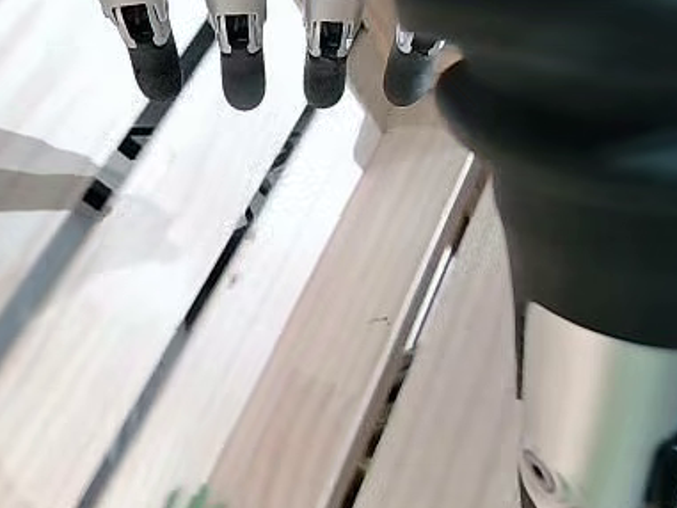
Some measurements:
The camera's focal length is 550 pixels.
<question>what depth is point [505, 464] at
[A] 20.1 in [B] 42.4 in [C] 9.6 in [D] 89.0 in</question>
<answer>C</answer>
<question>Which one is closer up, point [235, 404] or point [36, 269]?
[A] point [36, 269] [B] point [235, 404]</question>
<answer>A</answer>
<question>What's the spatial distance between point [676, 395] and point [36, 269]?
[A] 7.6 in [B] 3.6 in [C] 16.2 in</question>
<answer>A</answer>
